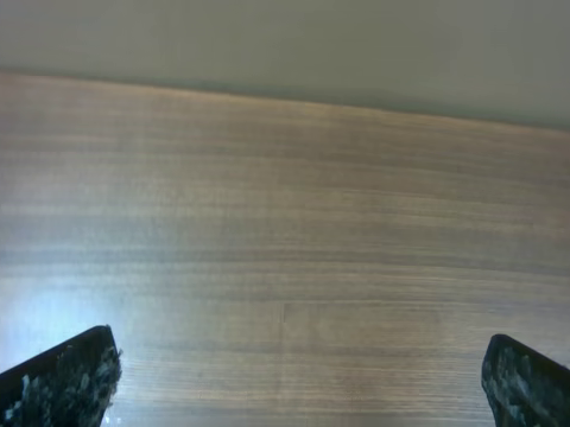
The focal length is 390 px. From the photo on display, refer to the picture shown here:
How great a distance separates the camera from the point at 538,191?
1.629ft

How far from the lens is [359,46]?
46.6 centimetres

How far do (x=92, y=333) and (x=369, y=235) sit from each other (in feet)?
1.280

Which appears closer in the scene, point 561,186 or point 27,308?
point 27,308

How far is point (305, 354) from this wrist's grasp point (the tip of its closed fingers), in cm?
31.2

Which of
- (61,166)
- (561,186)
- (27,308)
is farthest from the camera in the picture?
(561,186)

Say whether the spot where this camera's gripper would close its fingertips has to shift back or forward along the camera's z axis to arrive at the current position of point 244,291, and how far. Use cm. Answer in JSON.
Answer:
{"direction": "forward", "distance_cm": 31.7}

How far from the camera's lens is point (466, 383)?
1.256ft

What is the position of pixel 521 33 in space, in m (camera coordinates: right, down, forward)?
(0.279, -0.212, 0.435)

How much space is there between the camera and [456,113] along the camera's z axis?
1.817 feet

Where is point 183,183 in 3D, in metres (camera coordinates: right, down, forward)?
(-0.120, -0.036, 0.465)

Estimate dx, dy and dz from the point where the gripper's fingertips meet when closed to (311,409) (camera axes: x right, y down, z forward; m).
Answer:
(0.022, 0.154, 0.270)

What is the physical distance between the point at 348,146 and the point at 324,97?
0.288 feet

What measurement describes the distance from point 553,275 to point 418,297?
0.582ft

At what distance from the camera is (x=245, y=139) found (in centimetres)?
50.0

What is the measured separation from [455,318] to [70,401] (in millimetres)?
412

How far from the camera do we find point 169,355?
0.379 metres

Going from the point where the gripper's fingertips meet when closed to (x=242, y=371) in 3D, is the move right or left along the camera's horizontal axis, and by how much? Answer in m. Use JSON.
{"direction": "left", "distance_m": 0.045}

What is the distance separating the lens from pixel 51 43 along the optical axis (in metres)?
0.485

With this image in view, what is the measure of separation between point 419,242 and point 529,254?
139 mm

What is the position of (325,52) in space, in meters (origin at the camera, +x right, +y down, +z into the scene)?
(0.052, -0.200, 0.476)

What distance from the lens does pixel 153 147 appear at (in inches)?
19.10

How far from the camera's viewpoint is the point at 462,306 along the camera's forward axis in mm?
419

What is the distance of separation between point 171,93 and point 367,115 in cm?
26.9

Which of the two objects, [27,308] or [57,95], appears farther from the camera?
[57,95]

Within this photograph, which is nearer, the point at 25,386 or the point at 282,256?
the point at 25,386

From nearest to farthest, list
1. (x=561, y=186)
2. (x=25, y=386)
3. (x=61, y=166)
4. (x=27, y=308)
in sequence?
(x=25, y=386) → (x=27, y=308) → (x=61, y=166) → (x=561, y=186)
